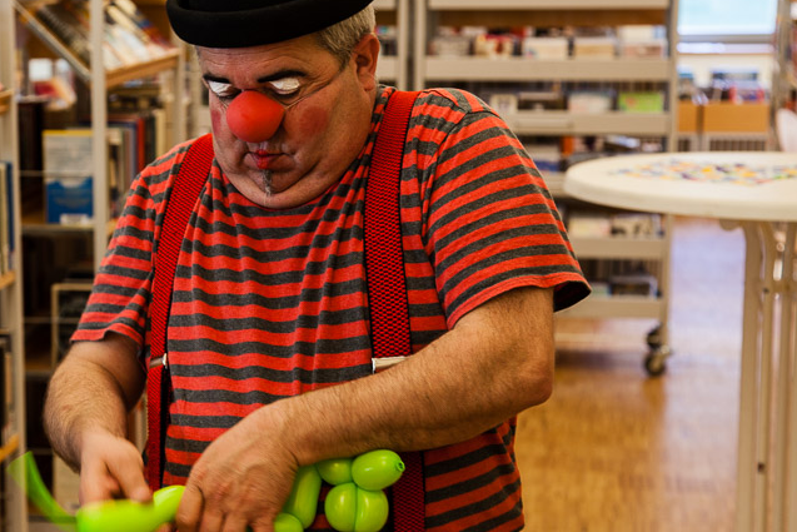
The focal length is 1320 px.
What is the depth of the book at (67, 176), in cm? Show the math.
Edge pixels: (68, 129), (70, 222)
Physical size ≈ 24.2 cm
Apparent size = √((70 − 68)² + (222 − 129)²) = 93 px
Distance = focal length × physical size / apparent size = 1320 × 24.2 / 93 = 343.5 cm
